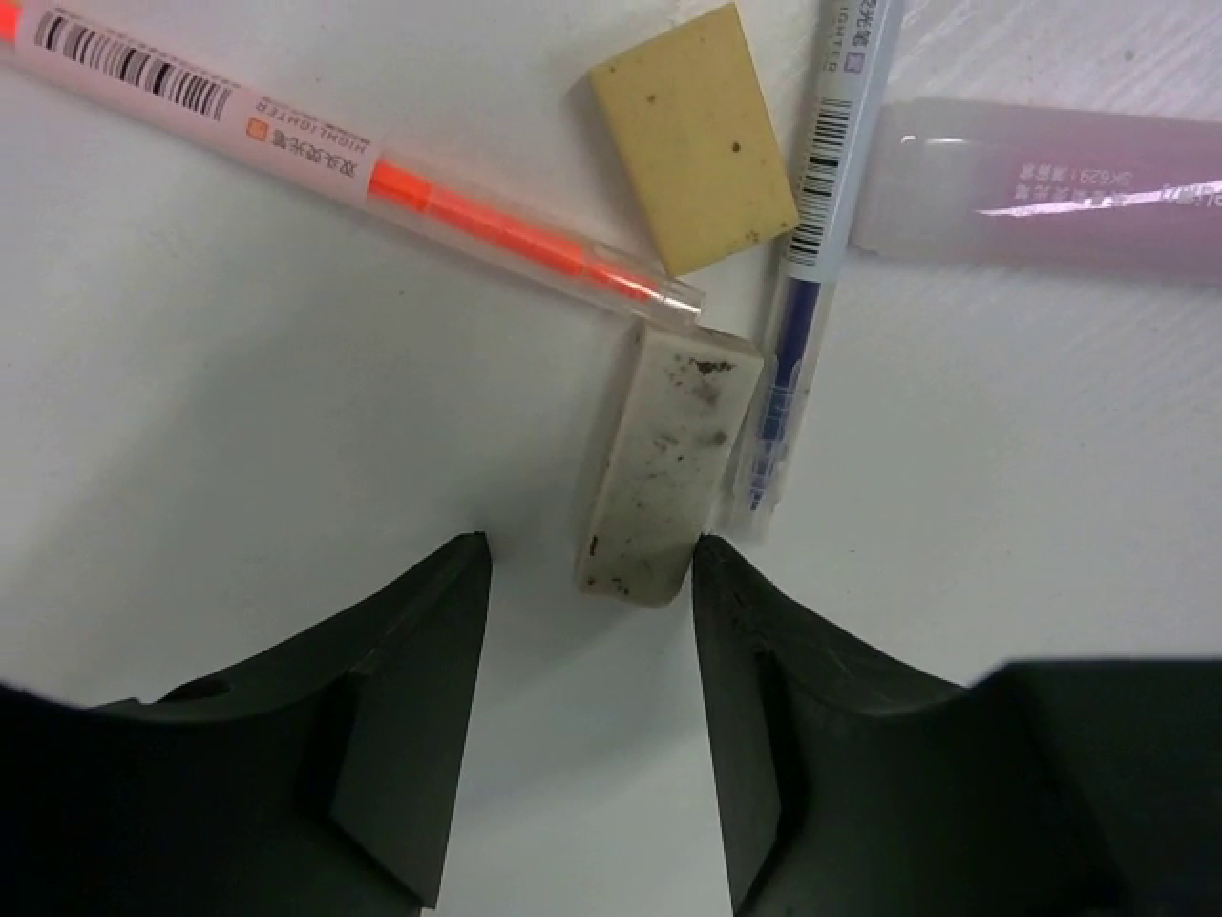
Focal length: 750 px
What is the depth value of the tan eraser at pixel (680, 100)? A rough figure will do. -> 11 cm
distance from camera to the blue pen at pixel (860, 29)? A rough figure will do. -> 11 cm
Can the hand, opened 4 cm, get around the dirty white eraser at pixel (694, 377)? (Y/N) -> Y
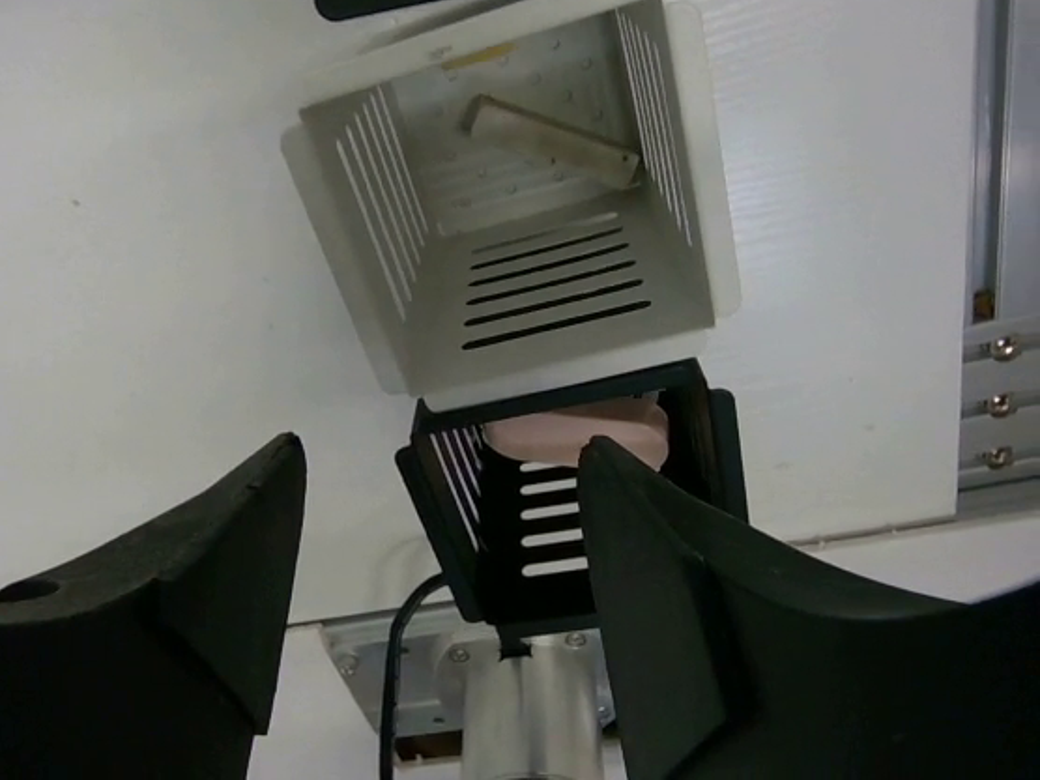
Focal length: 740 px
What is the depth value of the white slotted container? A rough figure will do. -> 23 cm
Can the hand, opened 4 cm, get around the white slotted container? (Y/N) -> N
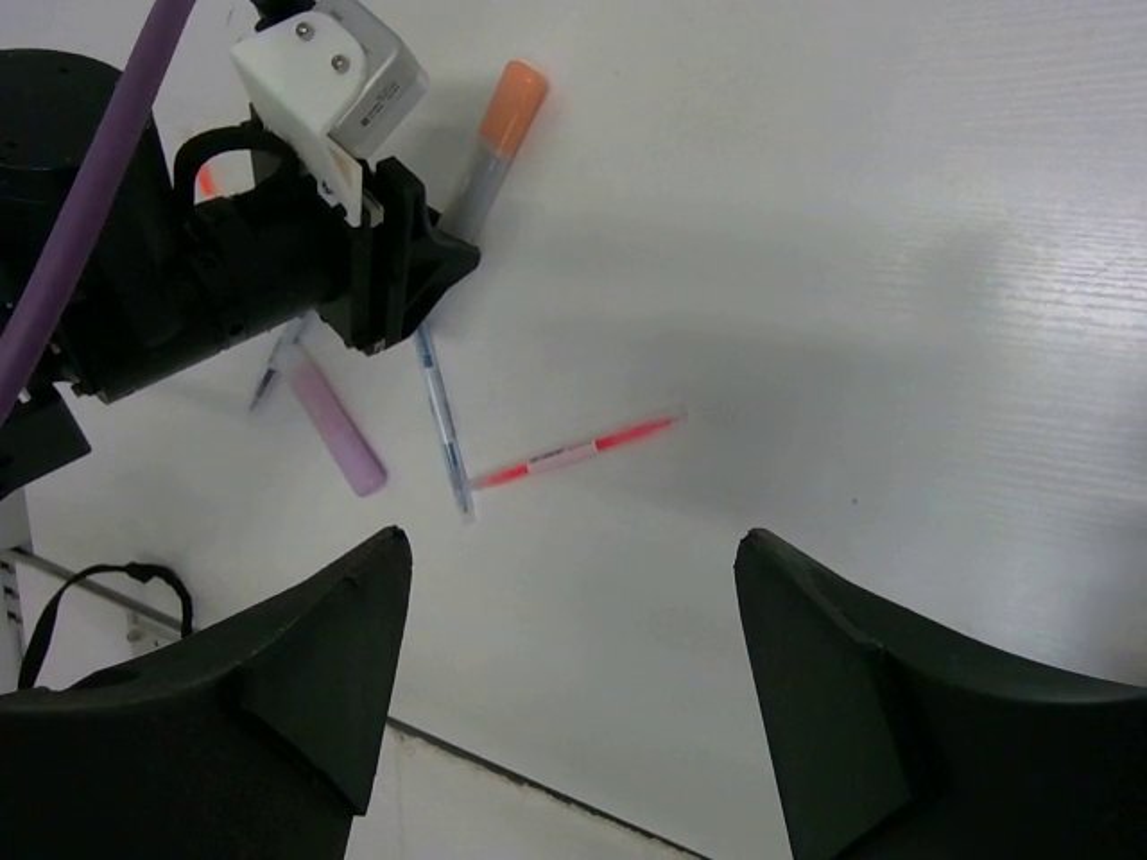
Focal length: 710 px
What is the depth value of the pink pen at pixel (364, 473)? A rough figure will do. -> 48 cm
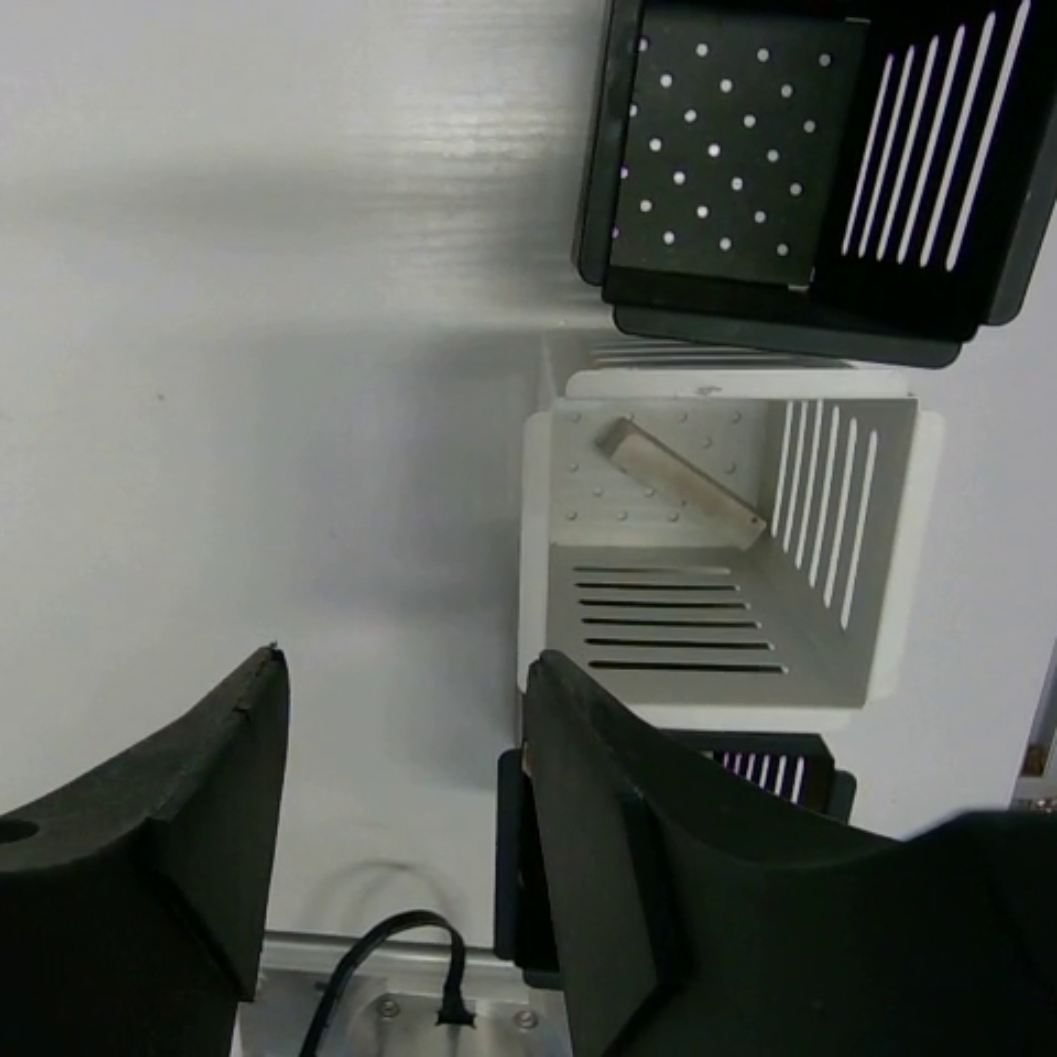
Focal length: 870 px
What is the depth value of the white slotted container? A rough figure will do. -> 24 cm
